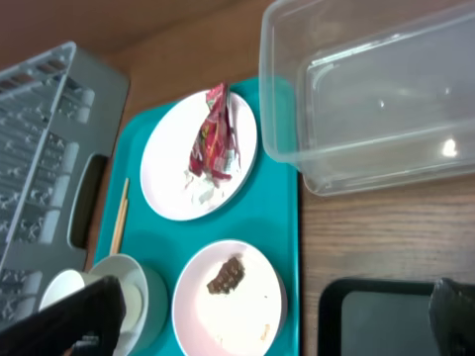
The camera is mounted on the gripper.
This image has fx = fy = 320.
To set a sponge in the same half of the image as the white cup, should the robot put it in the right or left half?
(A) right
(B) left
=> B
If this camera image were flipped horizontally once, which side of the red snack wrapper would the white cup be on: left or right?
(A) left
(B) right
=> B
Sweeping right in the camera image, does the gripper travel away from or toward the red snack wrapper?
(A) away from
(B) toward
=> A
